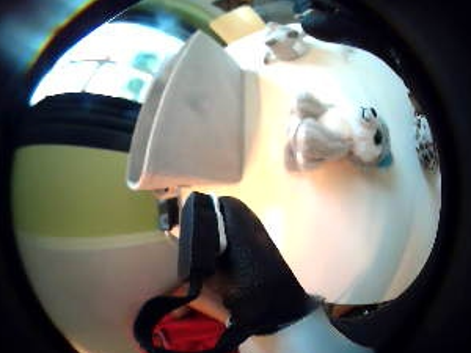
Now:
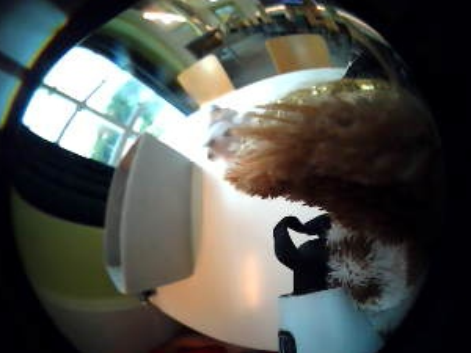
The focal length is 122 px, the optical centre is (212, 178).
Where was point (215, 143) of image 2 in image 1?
[278, 43]
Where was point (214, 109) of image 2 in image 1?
[268, 23]
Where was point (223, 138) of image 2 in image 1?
[286, 39]
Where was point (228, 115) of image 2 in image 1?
[284, 26]
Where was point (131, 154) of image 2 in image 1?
[173, 63]
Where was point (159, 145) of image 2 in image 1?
[211, 44]
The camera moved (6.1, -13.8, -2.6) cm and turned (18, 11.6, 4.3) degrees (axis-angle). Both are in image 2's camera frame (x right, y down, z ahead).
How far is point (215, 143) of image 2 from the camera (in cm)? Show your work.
Match in image 1: (278, 43)
Lens distortion: too large to triangulate
Depth ≈ 24.2 cm
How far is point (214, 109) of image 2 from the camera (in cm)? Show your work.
Match in image 1: (268, 23)
Lens distortion: too large to triangulate
Depth ≈ 26.7 cm
